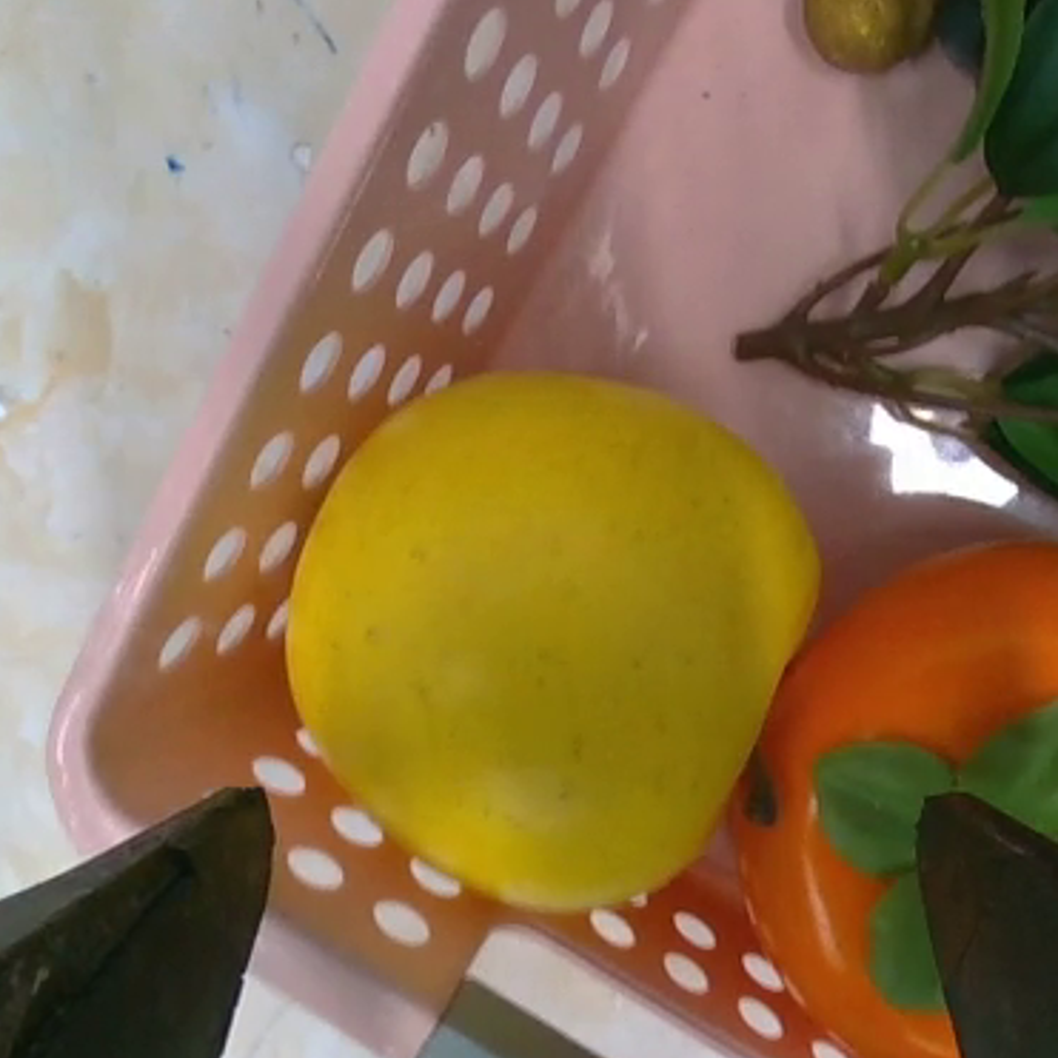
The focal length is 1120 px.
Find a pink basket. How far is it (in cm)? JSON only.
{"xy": [588, 166], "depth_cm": 19.5}
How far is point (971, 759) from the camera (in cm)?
15.6
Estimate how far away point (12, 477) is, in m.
0.23
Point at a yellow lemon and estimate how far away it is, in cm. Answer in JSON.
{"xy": [557, 580], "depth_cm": 13.7}
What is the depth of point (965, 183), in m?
0.19
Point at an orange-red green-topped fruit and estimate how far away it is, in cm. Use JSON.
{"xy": [1045, 680], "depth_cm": 15.6}
